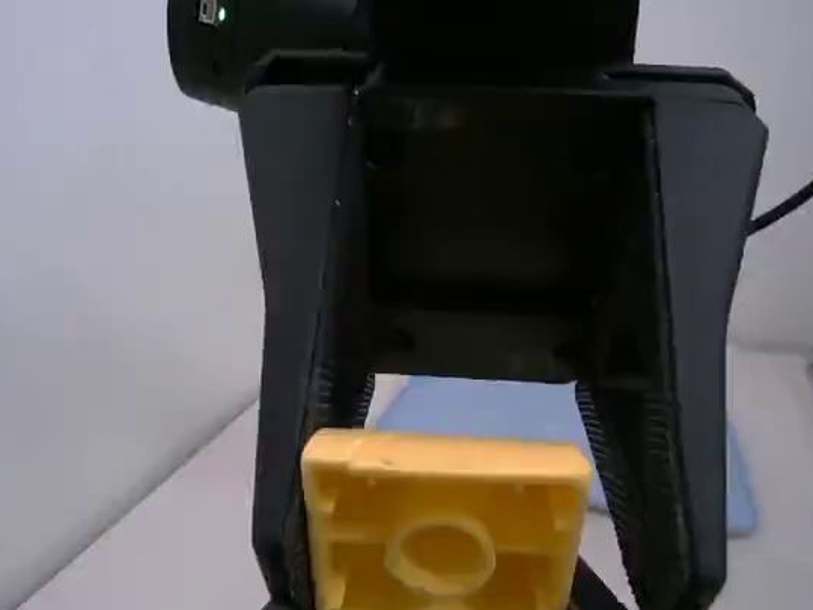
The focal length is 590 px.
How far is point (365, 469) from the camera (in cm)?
6.4
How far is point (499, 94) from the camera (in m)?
0.101
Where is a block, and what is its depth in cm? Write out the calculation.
Pixel: (443, 579)
Edges: (313, 576), (572, 576)
Apparent span = 572 − 313 = 259 px
Actual span ≈ 3.1 cm
Depth = focal length × actual span / apparent span = 590 × 3.1 / 259 = 7.1 cm
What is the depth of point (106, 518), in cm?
52.5
